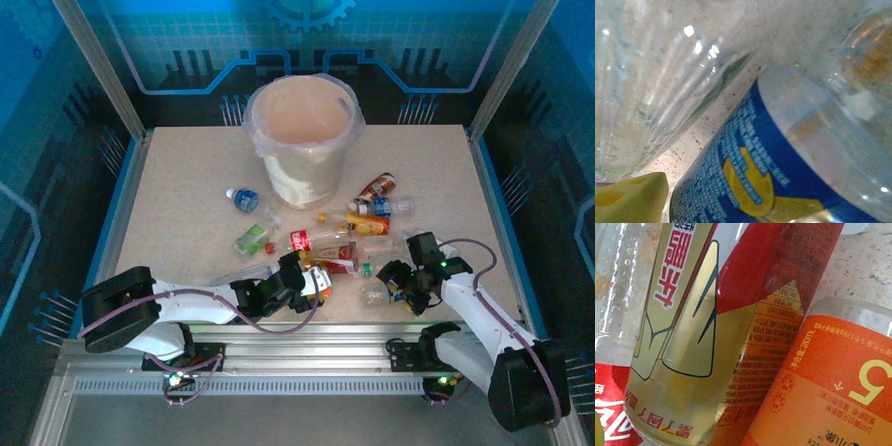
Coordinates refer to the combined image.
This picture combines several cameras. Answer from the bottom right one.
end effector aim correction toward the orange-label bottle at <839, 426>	Right by 0.027 m / up by 0.002 m.
